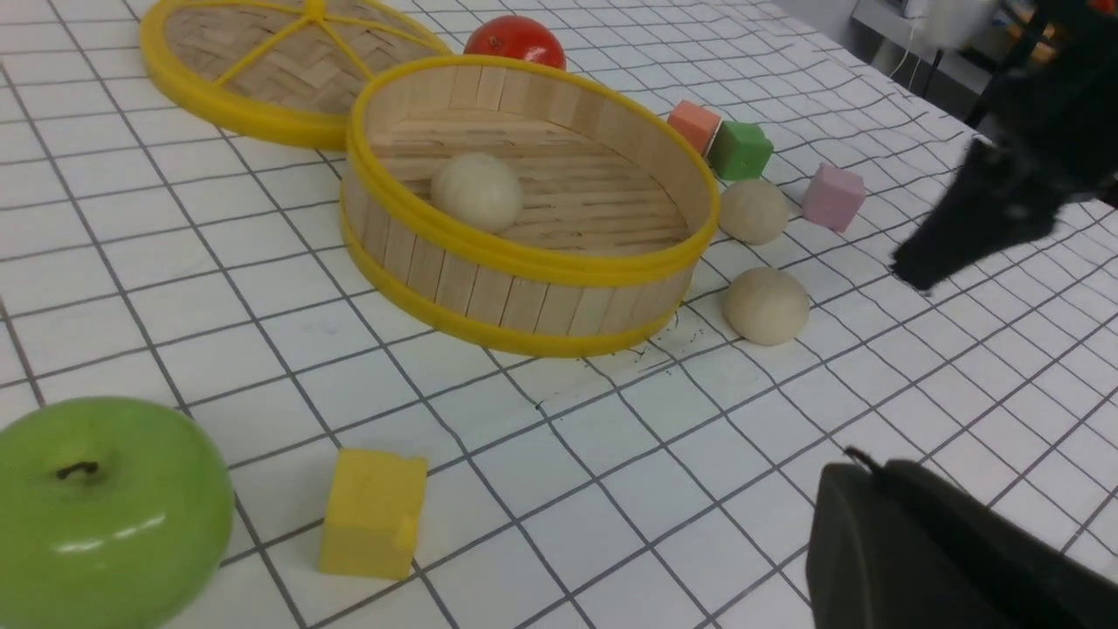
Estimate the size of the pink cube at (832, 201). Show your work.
Actual span ≈ 4.6 cm
Edges: (824, 225), (844, 171)
Span in the image = √((844 - 824)² + (225 - 171)²) = 58 px
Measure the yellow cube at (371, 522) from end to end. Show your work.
Actual span ≈ 4.7 cm
Edges: (363, 575), (383, 452)
Span in the image = √((383 - 363)² + (575 - 452)²) = 125 px
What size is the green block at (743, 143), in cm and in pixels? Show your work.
Actual span ≈ 5.1 cm
Edges: (726, 179), (753, 124)
Span in the image = √((753 - 726)² + (179 - 124)²) = 61 px
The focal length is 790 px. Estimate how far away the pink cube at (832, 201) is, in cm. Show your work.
Depth = focal length · actual span / span in the image = 790 · 4.6 / 58 = 62.7 cm
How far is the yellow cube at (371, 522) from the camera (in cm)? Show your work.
Depth = focal length · actual span / span in the image = 790 · 4.7 / 125 = 29.7 cm
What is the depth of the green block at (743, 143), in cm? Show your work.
Depth = focal length · actual span / span in the image = 790 · 5.1 / 61 = 66.0 cm
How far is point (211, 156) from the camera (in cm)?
47.7
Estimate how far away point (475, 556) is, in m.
0.327
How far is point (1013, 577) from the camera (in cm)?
8.8
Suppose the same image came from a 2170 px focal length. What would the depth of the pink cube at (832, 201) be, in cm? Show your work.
Depth = focal length · actual span / span in the image = 2170 · 4.6 / 58 = 172.1 cm
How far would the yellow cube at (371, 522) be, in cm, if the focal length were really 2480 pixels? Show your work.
Depth = focal length · actual span / span in the image = 2480 · 4.7 / 125 = 93.2 cm
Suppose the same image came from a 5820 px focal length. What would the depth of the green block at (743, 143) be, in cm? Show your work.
Depth = focal length · actual span / span in the image = 5820 · 5.1 / 61 = 486.6 cm
